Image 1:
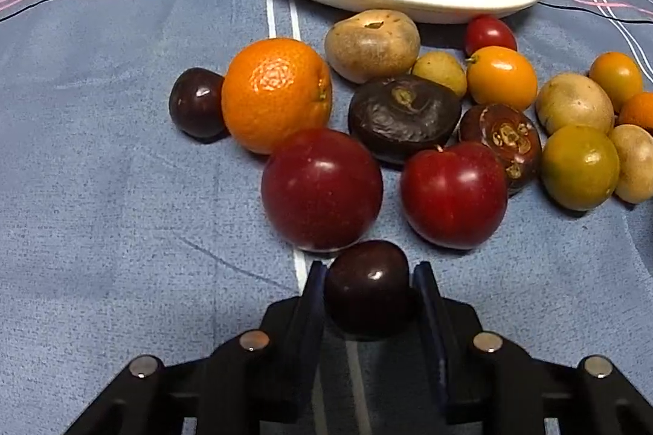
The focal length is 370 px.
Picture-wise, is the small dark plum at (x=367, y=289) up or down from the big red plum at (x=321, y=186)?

Down.

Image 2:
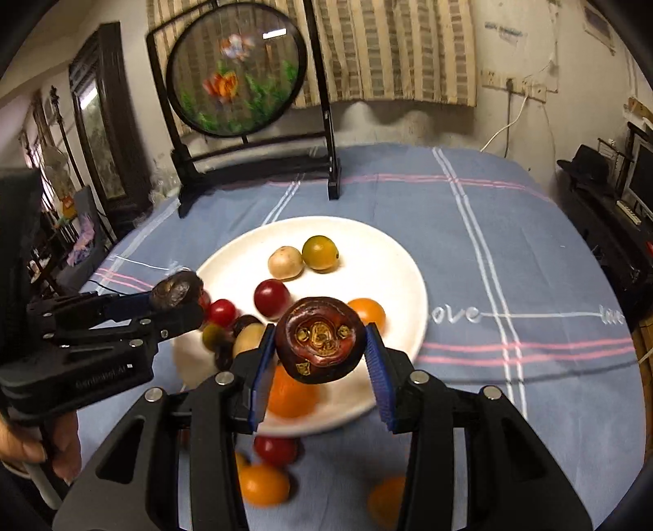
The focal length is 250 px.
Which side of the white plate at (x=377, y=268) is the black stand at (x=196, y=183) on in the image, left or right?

Left.

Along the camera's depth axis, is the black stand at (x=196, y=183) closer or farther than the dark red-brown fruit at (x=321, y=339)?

Farther.

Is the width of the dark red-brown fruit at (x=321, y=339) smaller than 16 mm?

No.

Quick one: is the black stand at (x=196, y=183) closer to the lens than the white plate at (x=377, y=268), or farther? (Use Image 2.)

Farther.

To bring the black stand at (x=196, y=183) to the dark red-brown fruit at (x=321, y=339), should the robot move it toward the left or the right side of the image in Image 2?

Right.

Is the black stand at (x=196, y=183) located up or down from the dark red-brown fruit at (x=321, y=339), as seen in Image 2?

Up.

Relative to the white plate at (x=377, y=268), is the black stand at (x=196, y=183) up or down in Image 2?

Up.

